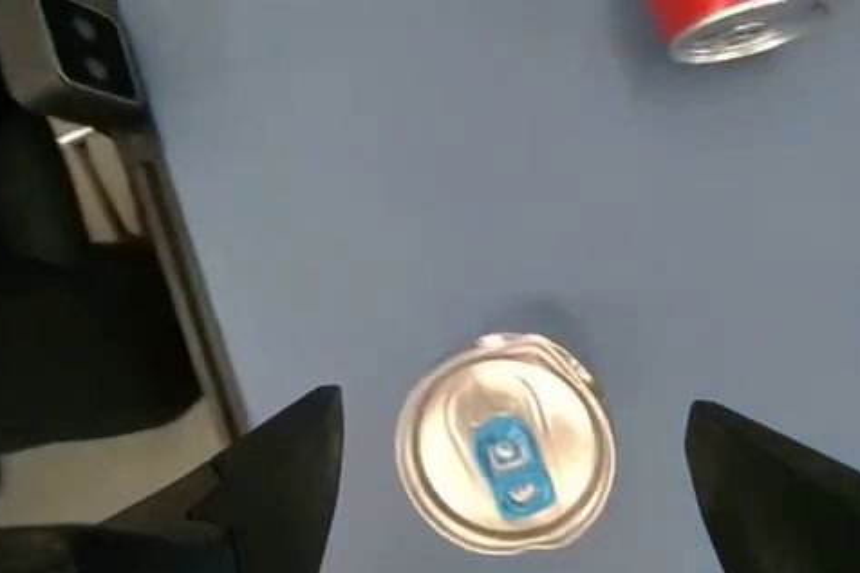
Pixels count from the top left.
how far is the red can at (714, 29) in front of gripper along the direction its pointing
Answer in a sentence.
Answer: That'd be 0.142 meters.
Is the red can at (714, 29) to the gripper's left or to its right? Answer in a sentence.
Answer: I'd say right.
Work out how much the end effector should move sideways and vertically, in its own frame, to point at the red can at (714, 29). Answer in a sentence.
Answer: The gripper should go 0.079 meters right and 0.084 meters up.
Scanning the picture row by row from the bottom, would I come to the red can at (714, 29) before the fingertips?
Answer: No.
